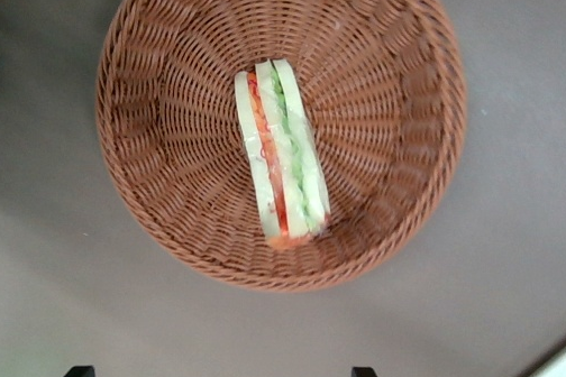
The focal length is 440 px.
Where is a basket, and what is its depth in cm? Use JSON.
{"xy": [167, 106], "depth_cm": 39.1}
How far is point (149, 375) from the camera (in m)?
0.547
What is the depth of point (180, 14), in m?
0.352
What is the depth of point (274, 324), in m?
0.488
